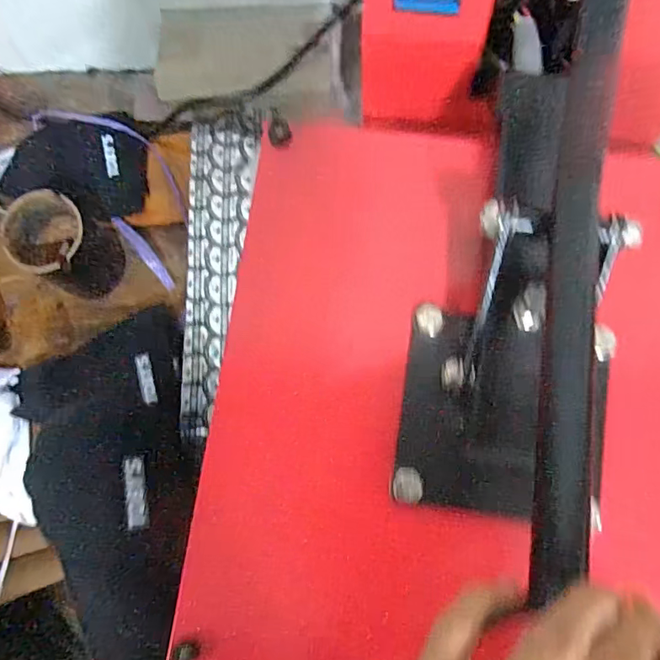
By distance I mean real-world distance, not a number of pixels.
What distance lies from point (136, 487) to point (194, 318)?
194 mm

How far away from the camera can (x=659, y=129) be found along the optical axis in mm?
422

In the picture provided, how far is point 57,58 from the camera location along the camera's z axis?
0.671 m

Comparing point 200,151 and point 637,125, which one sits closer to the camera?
point 637,125

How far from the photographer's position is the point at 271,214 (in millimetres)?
369

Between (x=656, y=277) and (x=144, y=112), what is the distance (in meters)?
0.571

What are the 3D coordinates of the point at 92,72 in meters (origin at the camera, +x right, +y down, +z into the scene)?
(-0.307, -0.327, 0.682)

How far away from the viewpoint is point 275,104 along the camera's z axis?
0.584 meters

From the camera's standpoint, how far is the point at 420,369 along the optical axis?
328mm

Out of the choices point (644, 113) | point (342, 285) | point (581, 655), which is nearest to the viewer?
point (581, 655)

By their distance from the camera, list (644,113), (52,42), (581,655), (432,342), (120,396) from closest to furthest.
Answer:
(581,655) → (432,342) → (644,113) → (120,396) → (52,42)

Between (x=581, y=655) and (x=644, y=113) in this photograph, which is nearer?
(x=581, y=655)

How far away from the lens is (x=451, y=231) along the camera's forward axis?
1.168ft

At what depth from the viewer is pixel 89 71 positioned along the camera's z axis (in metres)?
0.679

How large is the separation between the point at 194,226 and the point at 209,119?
12.4 cm

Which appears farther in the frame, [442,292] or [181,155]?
[181,155]

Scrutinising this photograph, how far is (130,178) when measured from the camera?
0.623 metres

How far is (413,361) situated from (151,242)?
0.401 metres

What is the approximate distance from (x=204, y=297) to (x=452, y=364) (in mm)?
303

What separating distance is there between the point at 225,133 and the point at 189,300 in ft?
0.632

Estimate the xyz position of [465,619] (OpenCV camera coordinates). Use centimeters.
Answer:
(4.9, 10.5, 16.8)

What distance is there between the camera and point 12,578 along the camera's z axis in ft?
3.067

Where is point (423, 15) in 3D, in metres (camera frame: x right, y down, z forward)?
(0.068, -0.225, 0.389)
